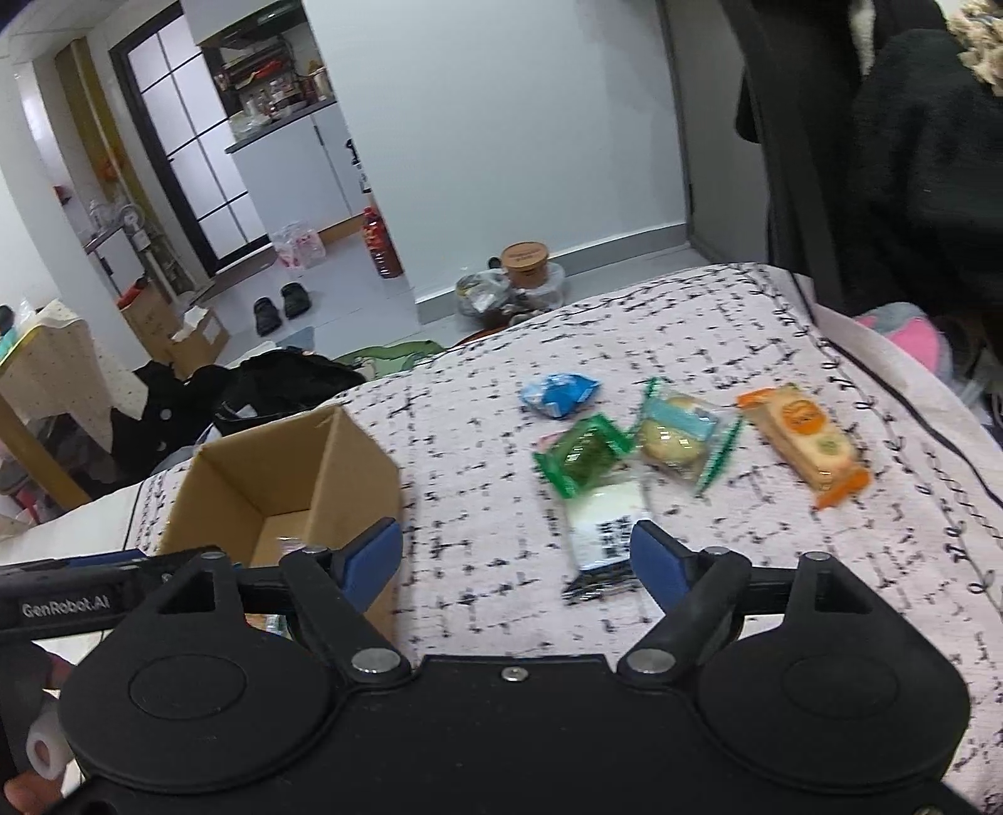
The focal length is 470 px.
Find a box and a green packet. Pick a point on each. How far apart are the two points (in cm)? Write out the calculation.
Box: pixel (336, 496), depth ≈ 26.2 cm
Green packet: pixel (576, 462), depth ≈ 28.5 cm
Gap across the image ≈ 14.5 cm
Depth gap = 28.5 - 26.2 = 2.3 cm
Total distance = sqrt(gap across the image^2 + depth gap^2) = sqrt(14.5^2 + 2.3^2) = 14.7 cm
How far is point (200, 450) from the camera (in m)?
0.326
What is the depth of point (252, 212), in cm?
253.8
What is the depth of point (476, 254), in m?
1.398
